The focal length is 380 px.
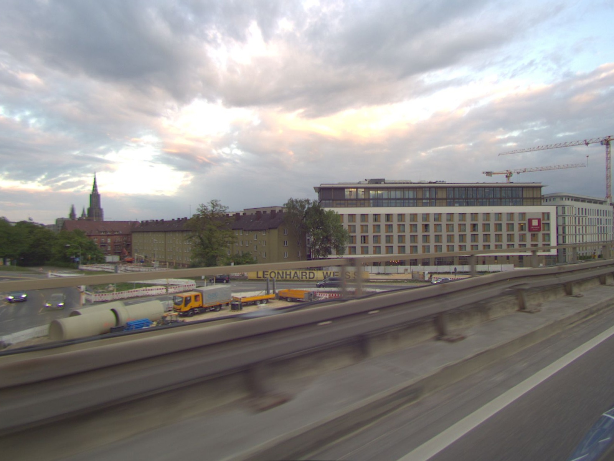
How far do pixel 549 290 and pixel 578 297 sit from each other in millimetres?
806

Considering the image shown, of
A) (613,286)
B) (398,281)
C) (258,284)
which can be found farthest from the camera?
(398,281)

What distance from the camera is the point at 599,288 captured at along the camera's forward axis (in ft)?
27.7

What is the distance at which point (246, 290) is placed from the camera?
6349cm

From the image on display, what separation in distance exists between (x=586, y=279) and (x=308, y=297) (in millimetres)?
45053

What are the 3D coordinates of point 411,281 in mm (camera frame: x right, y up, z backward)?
(20516, -9722, -74967)

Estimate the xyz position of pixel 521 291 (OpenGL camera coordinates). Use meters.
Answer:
(3.56, -0.97, -6.31)

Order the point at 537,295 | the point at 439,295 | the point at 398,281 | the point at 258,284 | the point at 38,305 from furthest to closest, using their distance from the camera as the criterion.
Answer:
the point at 398,281 → the point at 258,284 → the point at 439,295 → the point at 38,305 → the point at 537,295

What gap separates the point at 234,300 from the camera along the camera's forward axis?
50.2 meters

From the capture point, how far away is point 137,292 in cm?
5588

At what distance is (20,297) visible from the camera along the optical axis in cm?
5162

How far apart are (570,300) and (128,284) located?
67854 mm

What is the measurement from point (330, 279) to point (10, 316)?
43640 millimetres

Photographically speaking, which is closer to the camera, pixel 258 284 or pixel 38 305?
pixel 38 305

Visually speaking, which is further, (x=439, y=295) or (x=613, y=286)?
(x=439, y=295)

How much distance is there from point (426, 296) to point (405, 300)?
6.58m

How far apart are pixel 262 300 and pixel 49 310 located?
26.0m

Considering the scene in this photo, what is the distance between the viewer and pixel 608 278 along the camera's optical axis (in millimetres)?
9329

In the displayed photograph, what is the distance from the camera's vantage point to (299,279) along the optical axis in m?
75.9

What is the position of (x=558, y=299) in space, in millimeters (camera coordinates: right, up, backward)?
(4730, -1239, -7152)

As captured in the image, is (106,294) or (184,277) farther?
(184,277)

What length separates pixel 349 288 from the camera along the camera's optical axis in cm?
5967

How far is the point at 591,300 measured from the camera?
6.99m
